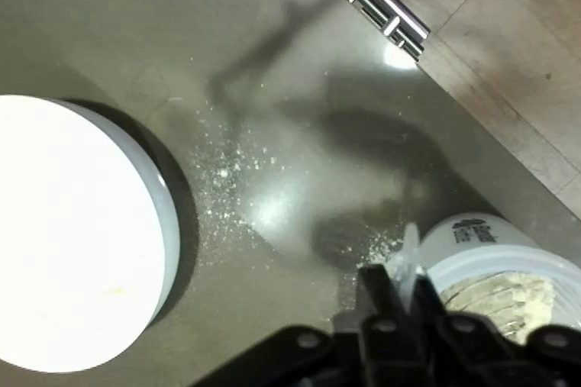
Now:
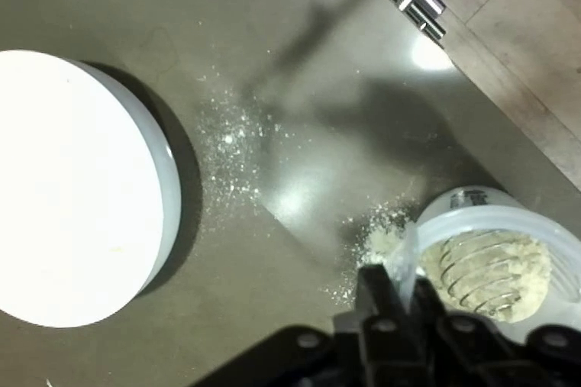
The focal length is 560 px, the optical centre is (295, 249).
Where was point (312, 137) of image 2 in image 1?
[309, 169]
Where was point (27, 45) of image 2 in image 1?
[13, 88]
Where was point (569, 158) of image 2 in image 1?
[542, 162]
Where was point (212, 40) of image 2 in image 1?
[204, 75]
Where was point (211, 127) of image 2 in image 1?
[205, 162]
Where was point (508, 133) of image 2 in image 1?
[503, 160]
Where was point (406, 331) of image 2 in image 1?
on the gripper
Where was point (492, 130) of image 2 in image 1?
[487, 157]
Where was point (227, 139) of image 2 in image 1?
[223, 173]
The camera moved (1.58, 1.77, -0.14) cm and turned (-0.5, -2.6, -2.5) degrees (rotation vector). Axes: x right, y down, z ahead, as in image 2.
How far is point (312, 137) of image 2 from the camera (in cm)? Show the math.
Match in image 1: (309, 169)
Lens distortion: small
With the camera's turn undone = (309, 169) rotated by (0.5, 2.6, 2.5) degrees = (338, 165)
Shift in y = 165 - 137 = 28 px
Pixels from centre = 165 - 249 = -84 px
Depth = (focal length * move down - pixels from centre * move ahead) / shift = (560 * 1.77 - (-84) * (-0.14)) / 28 = (991.2 - 11.76) / 28 = 979.44 / 28 = 35.0 cm
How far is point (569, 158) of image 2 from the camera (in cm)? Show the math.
Match in image 1: (542, 162)
Lens distortion: small
With the camera's turn undone = (542, 162) rotated by (0.5, 2.6, 2.5) degrees = (577, 167)
Shift in y = 167 - 158 = 9 px, too small to triangulate
Estimated depth ~ 115.7 cm
